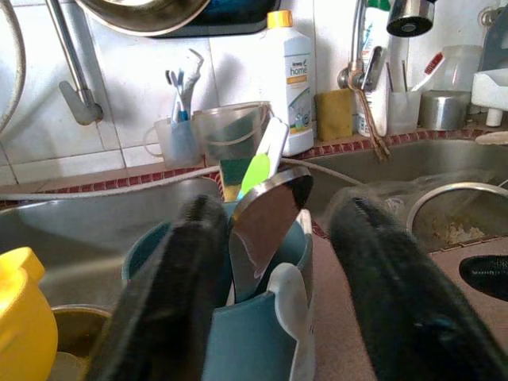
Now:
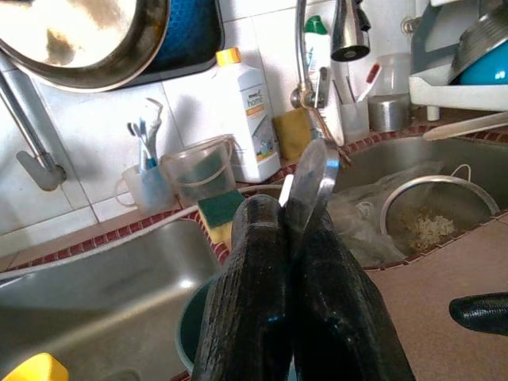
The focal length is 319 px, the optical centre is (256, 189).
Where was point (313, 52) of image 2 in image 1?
[372, 30]
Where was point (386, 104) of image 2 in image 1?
[441, 99]
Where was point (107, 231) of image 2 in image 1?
[130, 175]
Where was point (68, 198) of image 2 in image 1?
[101, 137]
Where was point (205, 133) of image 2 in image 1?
[242, 97]
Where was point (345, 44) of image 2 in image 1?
[405, 14]
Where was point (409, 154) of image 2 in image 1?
[456, 157]
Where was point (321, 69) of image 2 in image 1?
[376, 48]
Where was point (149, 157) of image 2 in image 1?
[182, 110]
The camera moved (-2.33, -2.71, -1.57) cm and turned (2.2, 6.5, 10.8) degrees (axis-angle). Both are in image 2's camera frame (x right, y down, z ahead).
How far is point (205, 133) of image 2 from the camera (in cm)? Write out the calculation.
Match in image 1: (242, 97)
Lens distortion: small
With the camera's turn undone = (242, 97) rotated by (-2.2, -6.5, -10.8) degrees = (190, 117)
Shift in y = 117 - 133 = -16 px
Pixels from centre = 117 - 189 = -72 px
Depth = (focal length * move down - pixels from centre * move ahead) / shift = (319 * (-2.71) - (-72) * (-1.57)) / (-16) = (-864.49 - 113.04) / (-16) = -977.53 / (-16) = 61.1 cm
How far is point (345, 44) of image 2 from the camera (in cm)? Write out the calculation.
Match in image 1: (405, 14)
Lens distortion: small
With the camera's turn undone = (405, 14) rotated by (-2.2, -6.5, -10.8) degrees = (329, 16)
Shift in y = 16 - 44 = -28 px
Pixels from centre = 16 - 189 = -173 px
Depth = (focal length * move down - pixels from centre * move ahead) / shift = (319 * (-2.71) - (-173) * (-1.57)) / (-28) = (-864.49 - 271.61) / (-28) = -1136.1 / (-28) = 40.6 cm
